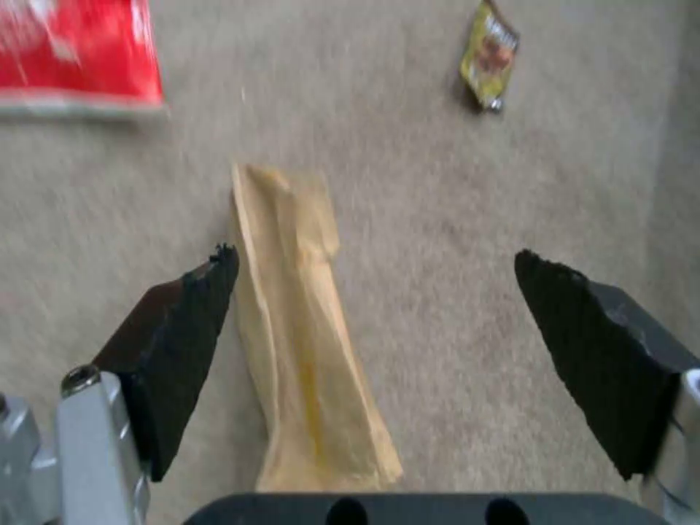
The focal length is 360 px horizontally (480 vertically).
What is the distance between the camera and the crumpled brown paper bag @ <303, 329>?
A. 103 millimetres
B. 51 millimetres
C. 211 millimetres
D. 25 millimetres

C.

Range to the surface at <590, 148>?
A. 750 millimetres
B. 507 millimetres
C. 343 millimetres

B.

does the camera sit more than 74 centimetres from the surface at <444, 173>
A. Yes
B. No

B.

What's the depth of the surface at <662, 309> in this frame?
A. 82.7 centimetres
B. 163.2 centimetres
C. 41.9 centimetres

C.

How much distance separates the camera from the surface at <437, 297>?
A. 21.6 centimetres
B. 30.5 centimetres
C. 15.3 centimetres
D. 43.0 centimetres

B.

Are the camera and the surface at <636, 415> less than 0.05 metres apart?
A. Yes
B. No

B.

